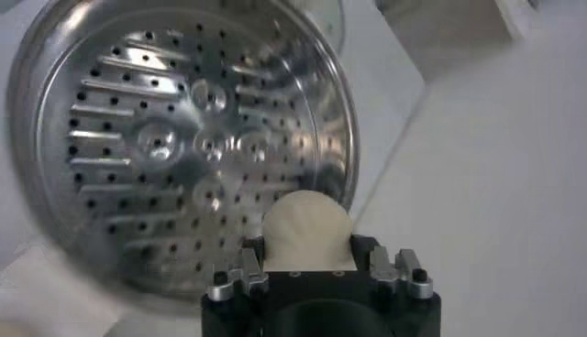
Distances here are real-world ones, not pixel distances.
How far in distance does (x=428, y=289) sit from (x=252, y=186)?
0.23 metres

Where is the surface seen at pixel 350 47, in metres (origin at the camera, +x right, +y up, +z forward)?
(0.119, 0.276, 0.653)

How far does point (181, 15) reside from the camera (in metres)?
0.31

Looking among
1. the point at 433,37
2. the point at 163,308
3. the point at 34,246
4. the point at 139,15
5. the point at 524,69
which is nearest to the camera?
the point at 34,246

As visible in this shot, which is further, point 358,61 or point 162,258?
point 358,61

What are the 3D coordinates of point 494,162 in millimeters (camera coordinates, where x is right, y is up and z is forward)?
(345, 20, 519)

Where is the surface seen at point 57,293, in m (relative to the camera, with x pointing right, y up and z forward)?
(-0.164, -0.082, 0.206)

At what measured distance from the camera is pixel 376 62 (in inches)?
27.45

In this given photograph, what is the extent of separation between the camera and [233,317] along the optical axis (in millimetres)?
137

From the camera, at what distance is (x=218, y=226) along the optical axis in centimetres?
32.4

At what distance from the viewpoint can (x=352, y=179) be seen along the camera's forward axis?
13.48 inches

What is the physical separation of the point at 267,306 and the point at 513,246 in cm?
41.6

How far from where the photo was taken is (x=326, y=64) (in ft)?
1.10

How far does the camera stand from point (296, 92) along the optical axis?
0.38 metres

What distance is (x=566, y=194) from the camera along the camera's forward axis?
411mm

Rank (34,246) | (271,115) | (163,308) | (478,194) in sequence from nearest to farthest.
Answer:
(34,246) < (163,308) < (271,115) < (478,194)

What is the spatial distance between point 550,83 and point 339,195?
50.6 cm

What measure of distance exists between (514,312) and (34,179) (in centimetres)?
51.1

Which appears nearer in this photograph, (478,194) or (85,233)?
(85,233)

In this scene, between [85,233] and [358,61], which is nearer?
[85,233]

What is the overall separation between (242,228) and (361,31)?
1.807 ft

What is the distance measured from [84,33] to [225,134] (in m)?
0.15

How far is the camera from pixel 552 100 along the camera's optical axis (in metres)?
0.53
